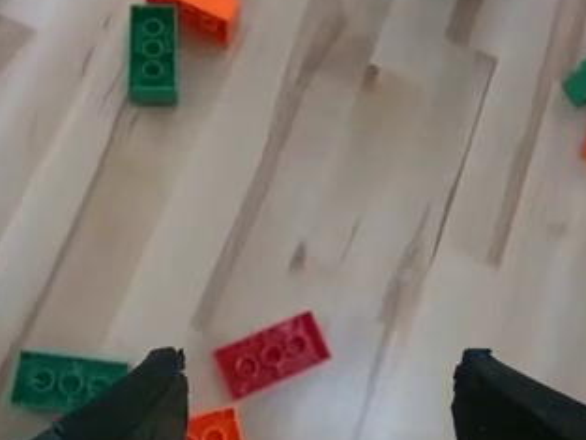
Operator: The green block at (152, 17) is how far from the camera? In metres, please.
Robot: 0.410
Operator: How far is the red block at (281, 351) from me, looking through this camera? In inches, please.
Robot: 14.1
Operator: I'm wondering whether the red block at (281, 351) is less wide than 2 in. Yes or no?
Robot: yes
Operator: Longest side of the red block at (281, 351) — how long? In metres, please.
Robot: 0.064
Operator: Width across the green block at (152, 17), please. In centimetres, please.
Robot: 3.1
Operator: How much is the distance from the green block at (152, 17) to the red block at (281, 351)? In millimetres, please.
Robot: 241
